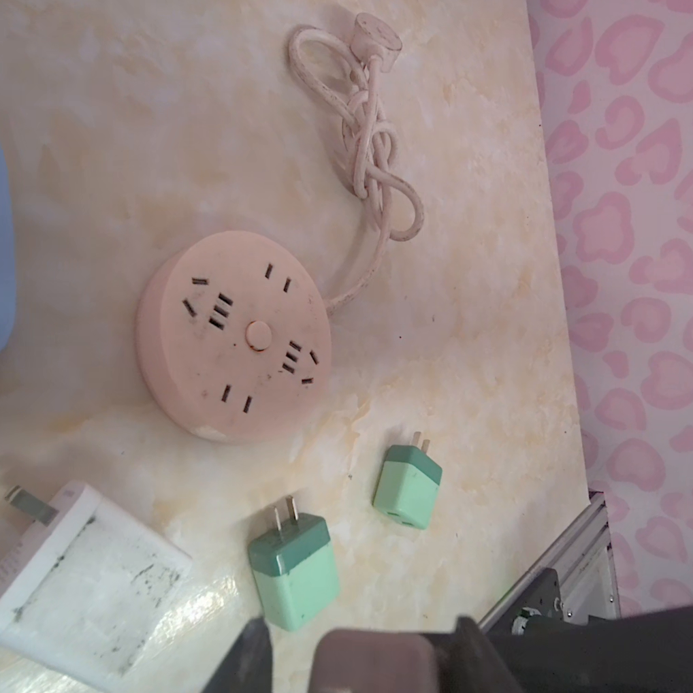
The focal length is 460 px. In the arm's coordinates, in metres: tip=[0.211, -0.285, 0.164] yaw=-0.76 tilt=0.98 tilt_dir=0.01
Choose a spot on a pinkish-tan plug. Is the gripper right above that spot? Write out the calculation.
Pinkish-tan plug: at (369, 691)
Spot straight below the gripper: (128, 555)
Offset right in the picture ≈ -0.016 m (as if seen from straight overhead; perspective puts the point's pixel right of the landing spot)
Offset up in the picture ≈ 0.002 m
Picture right, in the arm's axes = (cos(yaw), sin(yaw)) = (cos(-0.76), sin(-0.76)) = (0.725, -0.689)
Picture up, in the arm's axes = (-sin(yaw), cos(yaw)) = (0.689, 0.725)
Move = offset right · picture right + offset up · picture up = -0.016 · (0.725, -0.689) + 0.002 · (0.689, 0.725) = (-0.010, 0.012) m
New position = tip + move = (0.211, -0.285) + (-0.010, 0.012) = (0.201, -0.273) m
Length of the move = √((-0.010)² + 0.012²) = 0.016 m
Lined up (within 0.02 m)? 0.016 < 0.02, so yes
